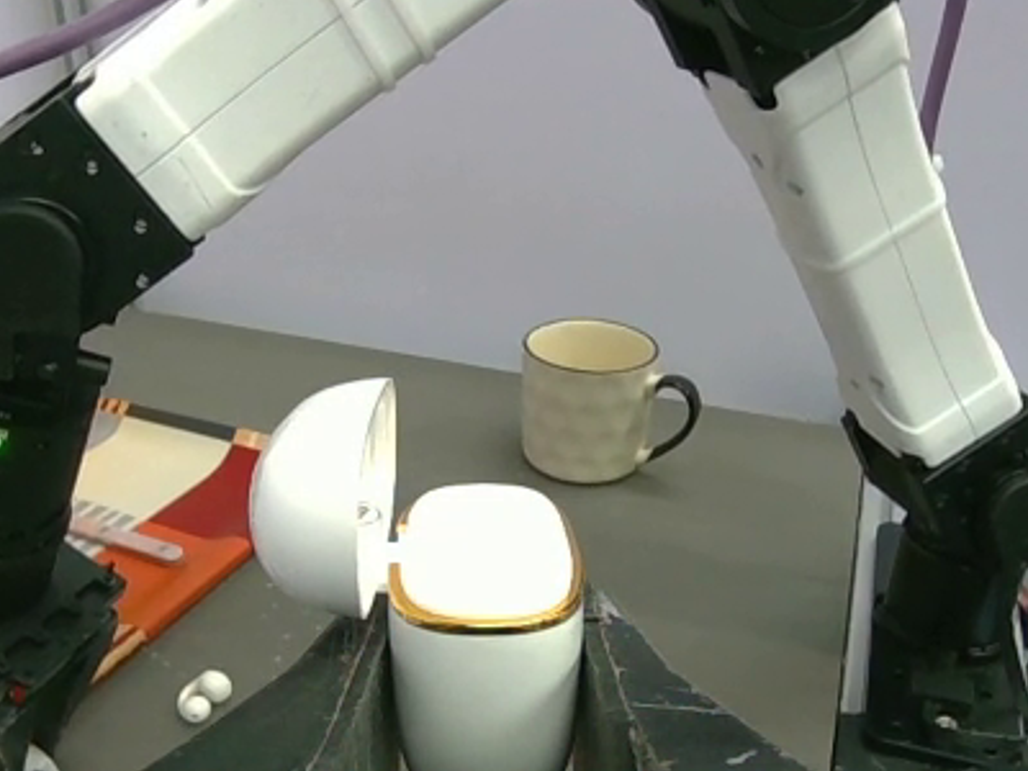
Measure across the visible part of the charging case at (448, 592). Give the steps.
True span ≈ 5.3 cm
Edges: (311, 399), (566, 757)
Apparent span = √((566 - 311)² + (757 - 399)²) = 440 px
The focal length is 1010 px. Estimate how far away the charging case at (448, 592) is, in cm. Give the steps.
Distance from the camera = focal length · true span / apparent span = 1010 · 5.3 / 440 = 12.2 cm
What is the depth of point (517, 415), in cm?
76.9
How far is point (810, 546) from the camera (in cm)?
61.9
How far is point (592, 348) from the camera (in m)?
0.69
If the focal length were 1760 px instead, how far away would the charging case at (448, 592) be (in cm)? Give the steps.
Distance from the camera = focal length · true span / apparent span = 1760 · 5.3 / 440 = 21.2 cm
